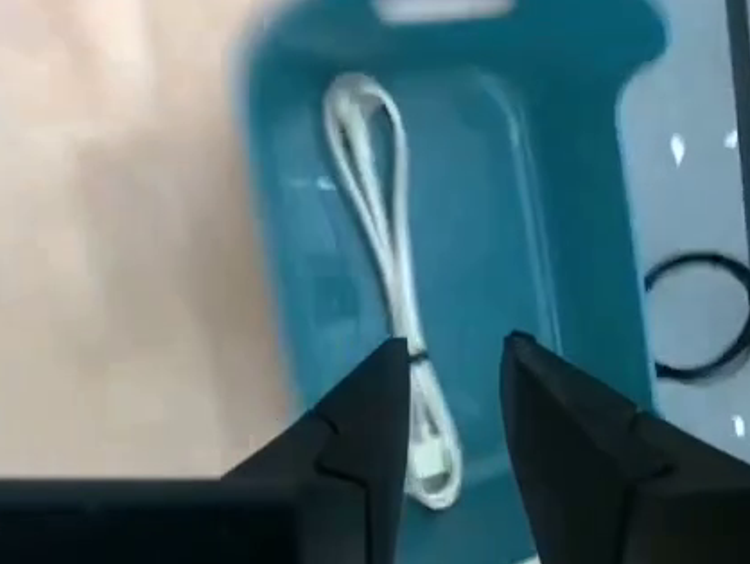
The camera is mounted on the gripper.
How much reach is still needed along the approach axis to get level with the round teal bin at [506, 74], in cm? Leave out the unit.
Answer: 15.4
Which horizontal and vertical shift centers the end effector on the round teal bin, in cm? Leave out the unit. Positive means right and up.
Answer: 3.5, 4.3
